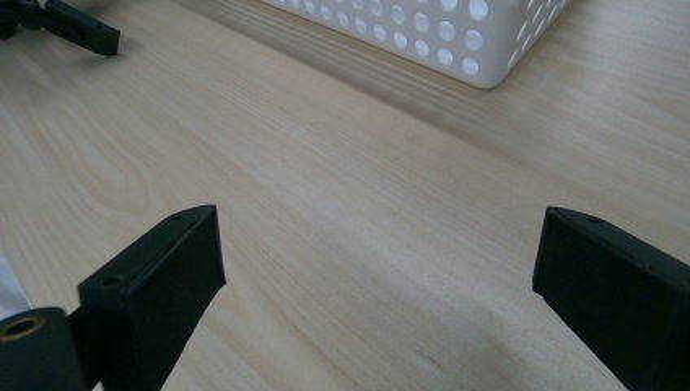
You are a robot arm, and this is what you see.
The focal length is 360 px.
The depth of the point at 663,165 is 149 millimetres.
The camera depth at the point at 554,373 is 118 millimetres.
The depth of the point at 283,72 is 218 millimetres.
